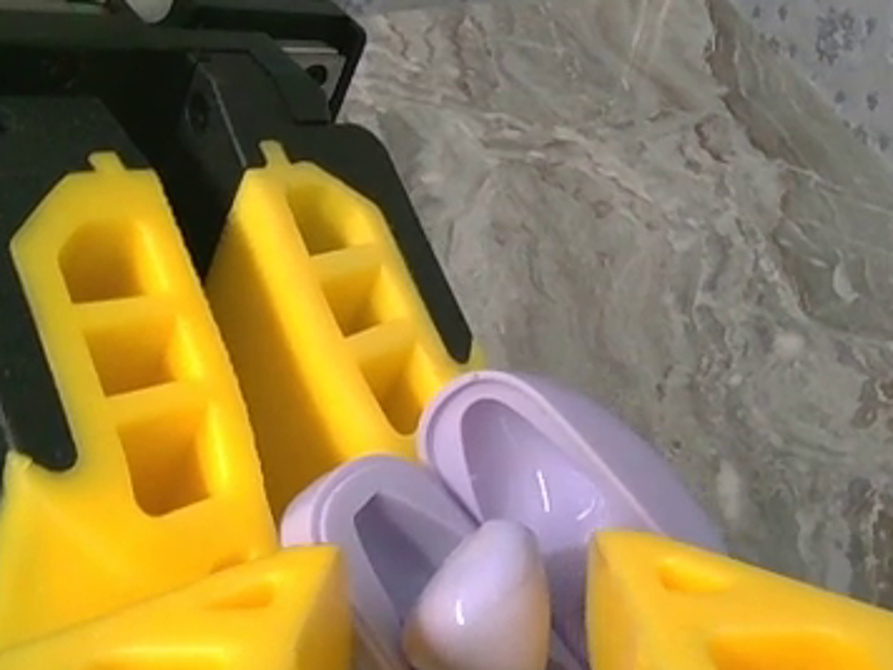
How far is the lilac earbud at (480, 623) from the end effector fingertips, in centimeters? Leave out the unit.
0.5

